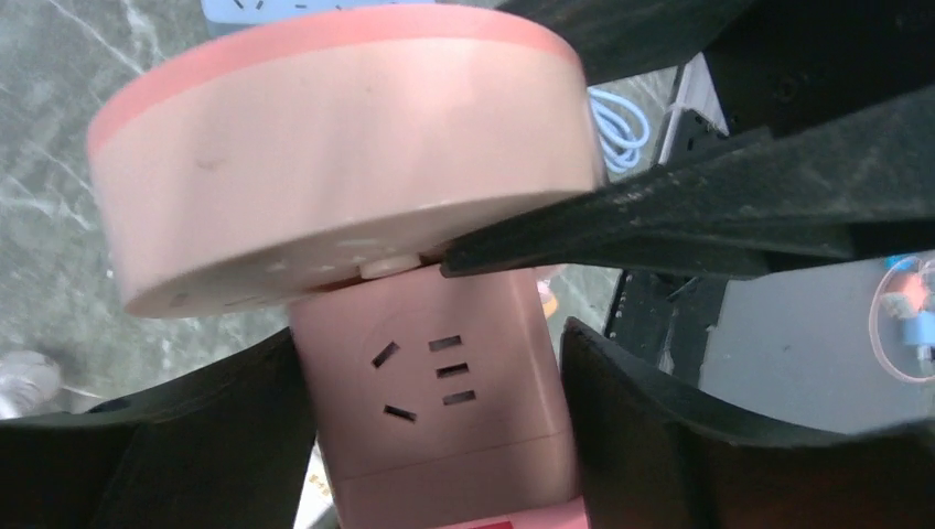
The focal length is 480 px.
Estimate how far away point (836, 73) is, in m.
0.094
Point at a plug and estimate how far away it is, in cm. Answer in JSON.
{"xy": [430, 366], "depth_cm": 10.5}
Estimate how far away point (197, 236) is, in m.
0.061
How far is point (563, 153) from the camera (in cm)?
7.3
